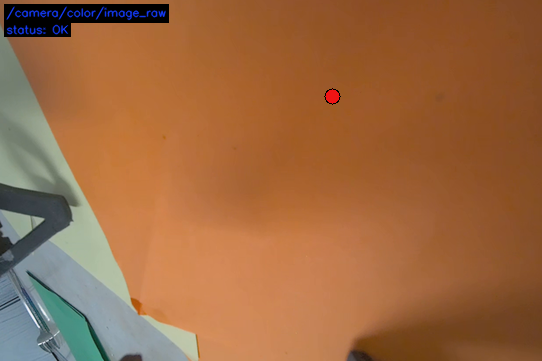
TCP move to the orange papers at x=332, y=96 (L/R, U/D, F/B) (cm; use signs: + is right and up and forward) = (+1.7, +7.7, +0.0)
